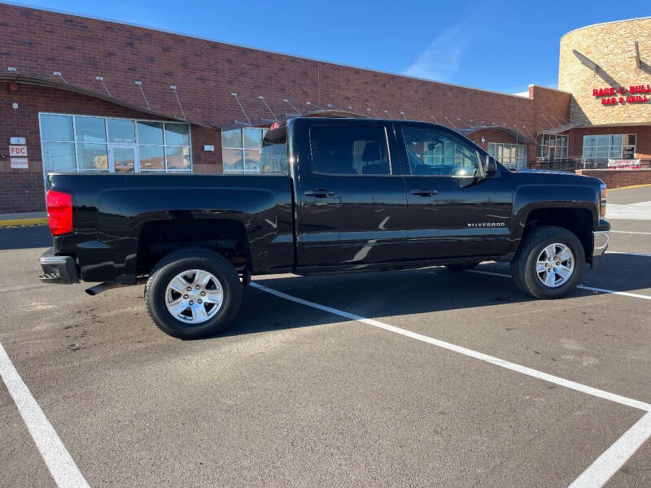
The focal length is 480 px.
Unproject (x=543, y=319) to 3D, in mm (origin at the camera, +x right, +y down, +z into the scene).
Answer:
(2262, 779, 4965)

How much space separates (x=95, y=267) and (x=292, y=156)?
2108 millimetres

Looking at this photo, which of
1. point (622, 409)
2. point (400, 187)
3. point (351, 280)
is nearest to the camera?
point (622, 409)

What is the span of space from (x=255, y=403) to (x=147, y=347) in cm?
156

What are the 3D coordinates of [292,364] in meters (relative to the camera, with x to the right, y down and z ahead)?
(-0.26, 0.97, 3.86)

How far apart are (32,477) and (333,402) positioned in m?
1.74

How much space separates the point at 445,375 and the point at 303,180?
2267 millimetres

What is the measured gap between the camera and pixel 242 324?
16.1 ft

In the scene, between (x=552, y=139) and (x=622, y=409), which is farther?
(x=552, y=139)

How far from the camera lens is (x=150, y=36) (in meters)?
18.8

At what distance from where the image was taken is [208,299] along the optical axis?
177 inches

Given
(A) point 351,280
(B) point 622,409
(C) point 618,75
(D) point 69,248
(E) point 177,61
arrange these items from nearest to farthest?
(B) point 622,409
(D) point 69,248
(A) point 351,280
(E) point 177,61
(C) point 618,75

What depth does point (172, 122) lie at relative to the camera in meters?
19.9

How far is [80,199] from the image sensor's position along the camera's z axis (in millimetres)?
4105

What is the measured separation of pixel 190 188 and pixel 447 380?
2.75m

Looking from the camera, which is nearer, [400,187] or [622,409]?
[622,409]

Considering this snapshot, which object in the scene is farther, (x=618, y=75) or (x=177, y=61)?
(x=618, y=75)

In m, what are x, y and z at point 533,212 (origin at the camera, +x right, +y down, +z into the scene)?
(2.49, -0.37, 5.73)

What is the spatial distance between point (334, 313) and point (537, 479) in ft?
9.99

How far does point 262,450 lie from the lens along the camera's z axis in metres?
2.68

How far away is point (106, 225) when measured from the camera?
4.22 m

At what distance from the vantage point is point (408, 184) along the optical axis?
5047 millimetres

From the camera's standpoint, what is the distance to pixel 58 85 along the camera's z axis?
623 inches
